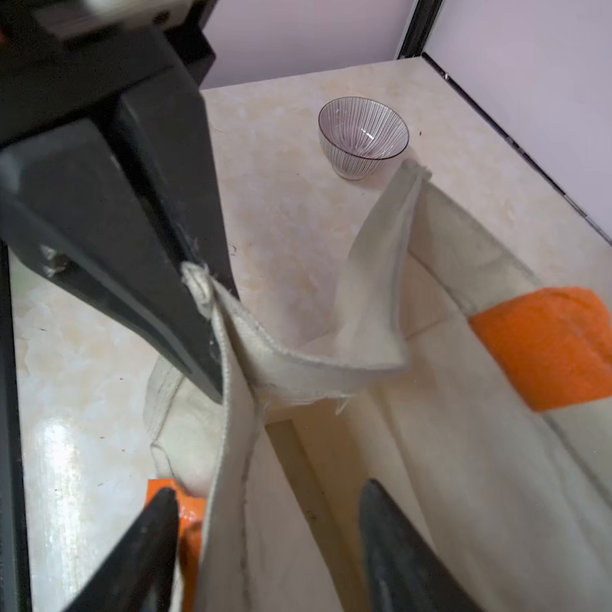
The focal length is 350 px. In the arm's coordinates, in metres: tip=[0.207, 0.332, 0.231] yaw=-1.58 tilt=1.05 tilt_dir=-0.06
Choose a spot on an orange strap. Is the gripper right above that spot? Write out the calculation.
Orange strap: at (568, 363)
Where the gripper would land: (245, 538)
Gap right in the picture: about 0.105 m
Gap up in the picture: about 0.043 m
Picture right, in the arm's axes = (cos(yaw), sin(yaw)) = (cos(-1.58), sin(-1.58)) = (-0.009, -1.000)
Picture up, in the arm's axes = (-sin(yaw), cos(yaw)) = (1.000, -0.009)
Move = gap right * picture right + gap up * picture up = 0.105 * (-0.009, -1.000) + 0.043 * (1.000, -0.009) = (0.042, -0.105) m
New position = tip + move = (0.207, 0.332) + (0.042, -0.105) = (0.249, 0.227) m
Length of the move = sqrt(0.042^2 + (-0.105)^2) = 0.113 m
Lined up (within 0.02 m)? 0.113 >= 0.02, so no
